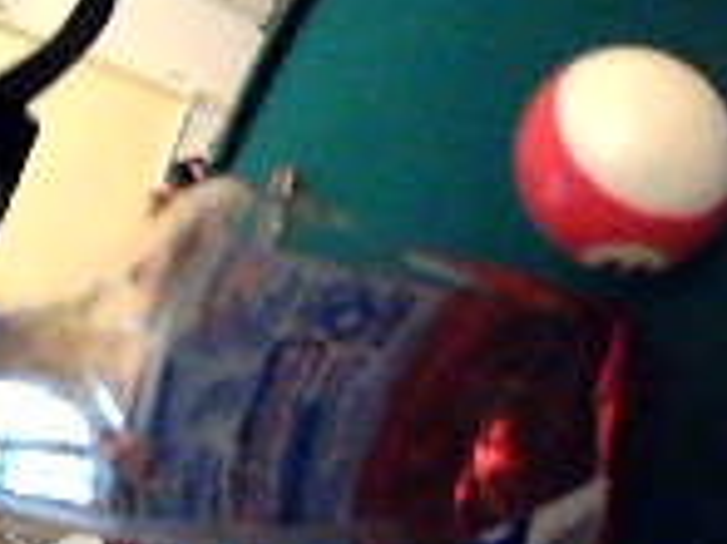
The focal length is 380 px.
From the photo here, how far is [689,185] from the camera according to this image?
0.066 metres

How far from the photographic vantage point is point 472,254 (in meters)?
0.180

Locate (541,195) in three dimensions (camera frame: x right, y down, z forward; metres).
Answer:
(0.048, -0.019, 0.094)

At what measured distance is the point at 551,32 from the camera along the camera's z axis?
0.157 meters

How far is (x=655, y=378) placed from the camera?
0.104 metres

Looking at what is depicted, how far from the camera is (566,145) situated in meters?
0.083

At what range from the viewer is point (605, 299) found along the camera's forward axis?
0.124 meters

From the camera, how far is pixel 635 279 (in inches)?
4.56

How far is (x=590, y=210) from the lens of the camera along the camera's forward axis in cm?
8.4

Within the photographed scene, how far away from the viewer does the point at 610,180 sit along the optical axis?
3.00 inches

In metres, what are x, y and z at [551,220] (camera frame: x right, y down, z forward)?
(0.051, -0.013, 0.095)
